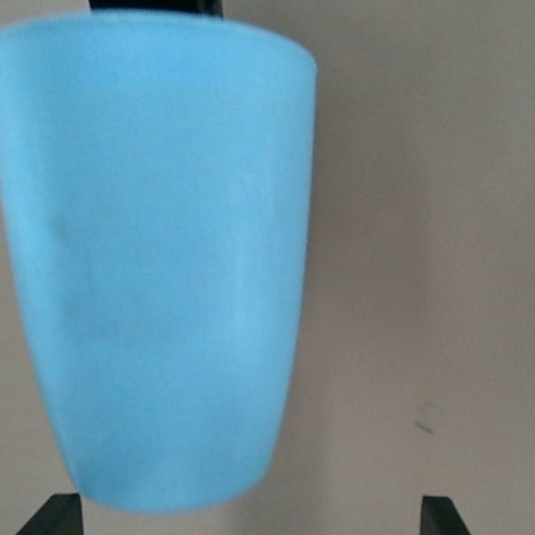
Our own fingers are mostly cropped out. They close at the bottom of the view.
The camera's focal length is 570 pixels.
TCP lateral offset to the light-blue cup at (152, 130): left 0.027 meters
